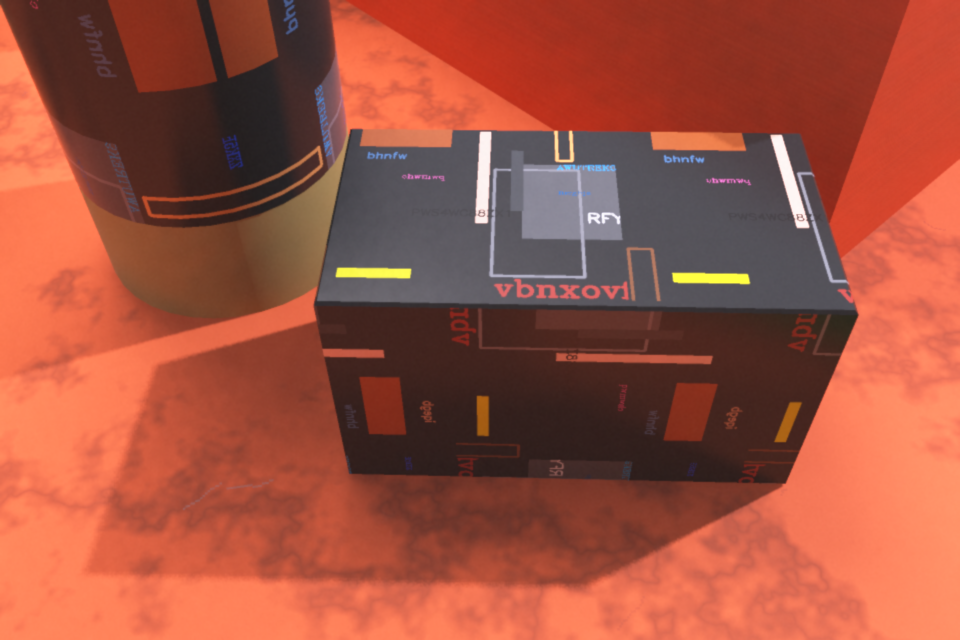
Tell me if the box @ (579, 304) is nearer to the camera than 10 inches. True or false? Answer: true
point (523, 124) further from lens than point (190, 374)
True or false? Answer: true
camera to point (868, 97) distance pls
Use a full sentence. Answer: The distance between the lens and point (868, 97) is 10.1 inches.
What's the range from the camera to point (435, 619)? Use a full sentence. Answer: The z-distance from the camera to point (435, 619) is 9.2 inches.
